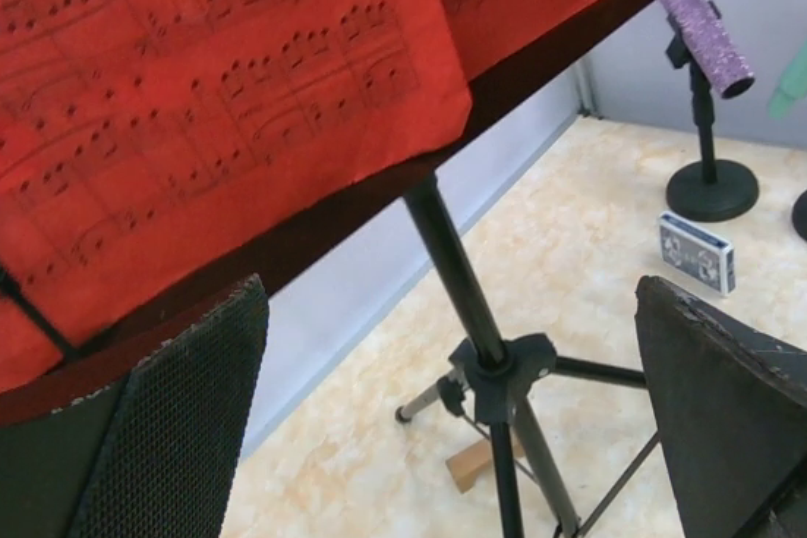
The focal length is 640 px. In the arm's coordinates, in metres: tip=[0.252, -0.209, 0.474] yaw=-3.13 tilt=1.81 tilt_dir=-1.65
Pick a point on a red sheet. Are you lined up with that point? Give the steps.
Red sheet: at (145, 41)
Where the gripper would land if lowered vertically: below the image
Offset right in the image ≈ -0.066 m
Offset up in the image ≈ 0.060 m
Image right, in the arm's axes = (cos(yaw), sin(yaw)) = (cos(-3.13), sin(-3.13)) = (-1.000, -0.012)
Image up, in the arm's axes = (-sin(yaw), cos(yaw)) = (0.012, -1.000)
Move = offset right * image right + offset up * image up = -0.066 * (-1.000, -0.012) + 0.060 * (0.012, -1.000) = (0.067, -0.059) m
Goal = tip + move = (0.252, -0.209) + (0.067, -0.059) = (0.319, -0.268) m
Length of the move = sqrt(0.067^2 + (-0.059)^2) = 0.089 m
Lined up (within 0.02 m)? 0.089 >= 0.02, so no
